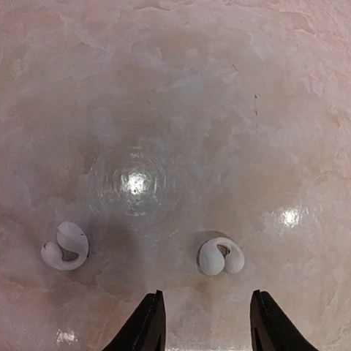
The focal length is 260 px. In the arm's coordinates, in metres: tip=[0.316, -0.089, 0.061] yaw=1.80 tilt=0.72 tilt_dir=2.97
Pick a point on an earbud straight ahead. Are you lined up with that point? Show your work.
Earbud straight ahead: at (220, 256)
Spot straight below the gripper: (177, 278)
Error right in the image ≈ 0.024 m
Error up in the image ≈ 0.014 m
Image right, in the arm's axes = (cos(yaw), sin(yaw)) = (cos(1.80), sin(1.80)) = (-0.227, 0.974)
Image up, in the arm's axes = (-sin(yaw), cos(yaw)) = (-0.974, -0.227)
Move = error right * image right + error up * image up = 0.024 * (-0.227, 0.974) + 0.014 * (-0.974, -0.227) = (-0.019, 0.020) m
New position = tip + move = (0.316, -0.089) + (-0.019, 0.020) = (0.297, -0.069) m
Length of the move = sqrt((-0.019)^2 + 0.020^2) = 0.028 m
Lined up (within 0.02 m)? 0.028 >= 0.02, so no
